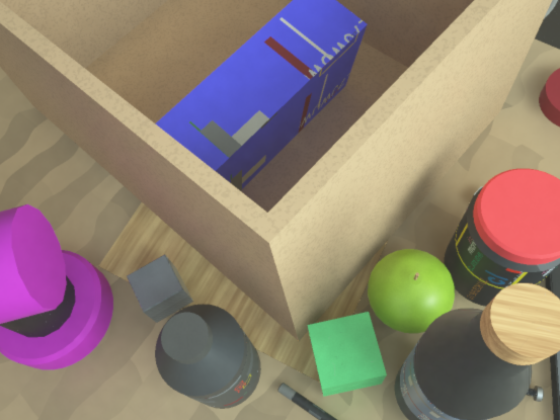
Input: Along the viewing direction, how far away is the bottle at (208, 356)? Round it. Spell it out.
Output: thirteen inches
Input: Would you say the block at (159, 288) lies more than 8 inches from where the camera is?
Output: yes
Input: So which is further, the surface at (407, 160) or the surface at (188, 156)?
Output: the surface at (407, 160)
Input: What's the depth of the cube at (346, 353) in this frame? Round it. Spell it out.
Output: fifteen inches
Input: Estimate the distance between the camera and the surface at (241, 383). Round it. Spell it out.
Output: fifteen inches
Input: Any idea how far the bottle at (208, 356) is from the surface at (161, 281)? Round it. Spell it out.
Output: five inches
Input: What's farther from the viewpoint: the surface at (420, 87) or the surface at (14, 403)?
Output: the surface at (14, 403)
